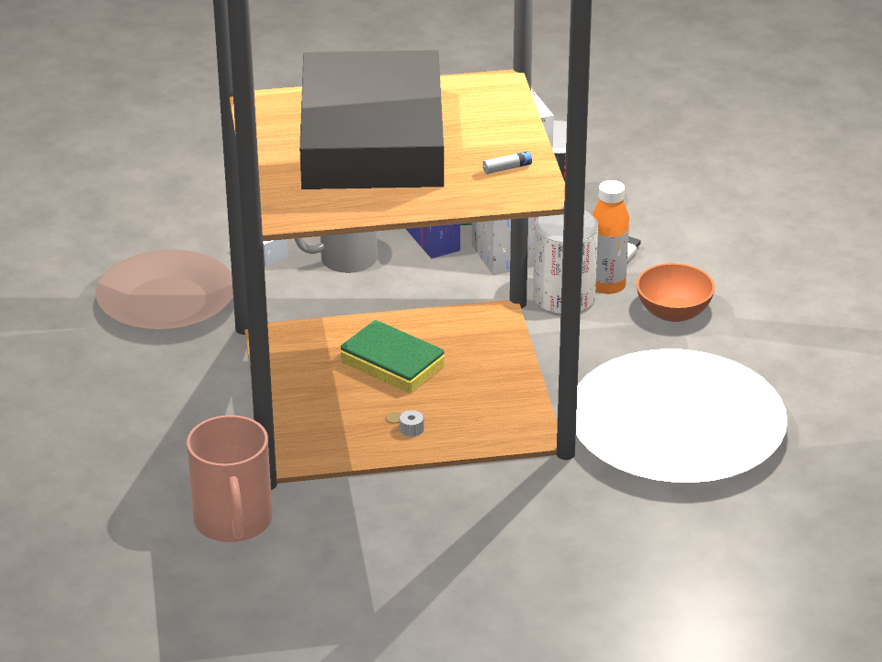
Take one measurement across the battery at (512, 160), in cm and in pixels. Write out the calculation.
Real size ≈ 5.2 cm
Opposite edges: (484, 167), (531, 157)
Apparent size = √((531 - 484)² + (167 - 157)²) = 48 px
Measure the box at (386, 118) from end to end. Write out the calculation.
Real size ≈ 14.6 cm
Opposite edges: (301, 120), (442, 118)
Apparent size = √((442 - 301)² + (120 - 118)²) = 141 px
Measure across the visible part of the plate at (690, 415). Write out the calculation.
Real size ≈ 23.0 cm
Opposite edges: (577, 412), (786, 419)
Apparent size = √((786 - 577)² + (419 - 412)²) = 209 px
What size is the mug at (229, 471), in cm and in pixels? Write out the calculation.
Real size ≈ 13.7 cm
Opposite edges: (225, 416), (235, 541)
Apparent size = √((235 - 225)² + (541 - 416)²) = 125 px
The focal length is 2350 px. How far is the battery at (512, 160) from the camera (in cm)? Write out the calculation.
Distance = focal length · real size / apparent size = 2350 · 5.2 / 48 = 254.6 cm
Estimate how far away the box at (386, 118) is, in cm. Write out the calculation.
Distance = focal length · real size / apparent size = 2350 · 14.6 / 141 = 243.3 cm
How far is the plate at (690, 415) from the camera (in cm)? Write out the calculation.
Distance = focal length · real size / apparent size = 2350 · 23.0 / 209 = 258.6 cm
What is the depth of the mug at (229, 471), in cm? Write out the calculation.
Distance = focal length · real size / apparent size = 2350 · 13.7 / 125 = 257.6 cm
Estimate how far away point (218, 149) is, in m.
3.080
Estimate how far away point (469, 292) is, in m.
2.811
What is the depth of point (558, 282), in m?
2.743
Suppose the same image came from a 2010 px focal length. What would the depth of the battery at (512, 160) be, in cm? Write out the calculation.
Distance = focal length · real size / apparent size = 2010 · 5.2 / 48 = 217.8 cm
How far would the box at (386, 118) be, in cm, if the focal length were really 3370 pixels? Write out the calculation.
Distance = focal length · real size / apparent size = 3370 · 14.6 / 141 = 349.0 cm
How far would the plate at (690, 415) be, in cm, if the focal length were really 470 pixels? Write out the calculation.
Distance = focal length · real size / apparent size = 470 · 23.0 / 209 = 51.7 cm
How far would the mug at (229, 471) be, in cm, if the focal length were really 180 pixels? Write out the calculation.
Distance = focal length · real size / apparent size = 180 · 13.7 / 125 = 19.7 cm
